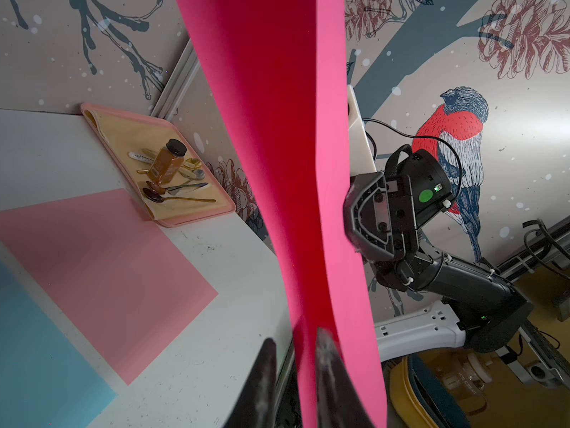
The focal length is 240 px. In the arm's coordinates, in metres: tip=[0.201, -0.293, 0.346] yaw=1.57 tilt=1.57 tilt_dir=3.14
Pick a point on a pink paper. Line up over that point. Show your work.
Pink paper: at (99, 256)
Where the gripper would land: below the picture
Gap right in the picture ≈ -0.151 m
Gap up in the picture ≈ 0.261 m
Picture right, in the arm's axes = (cos(yaw), sin(yaw)) = (cos(1.57), sin(1.57)) = (0.001, 1.000)
Picture up, in the arm's axes = (-sin(yaw), cos(yaw)) = (-1.000, 0.001)
Move = gap right * picture right + gap up * picture up = -0.151 * (0.001, 1.000) + 0.261 * (-1.000, 0.001) = (-0.261, -0.151) m
Target = tip + move = (0.201, -0.293) + (-0.261, -0.151) = (-0.060, -0.444) m
Length of the move = sqrt((-0.261)^2 + (-0.151)^2) = 0.302 m
Lined up before moving (within 0.02 m)? 0.302 >= 0.02, so no
